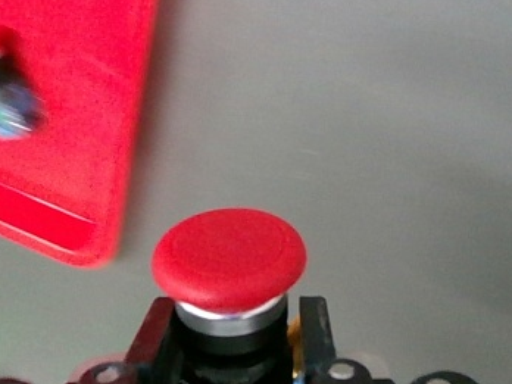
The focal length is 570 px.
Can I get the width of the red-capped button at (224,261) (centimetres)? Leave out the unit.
3.8

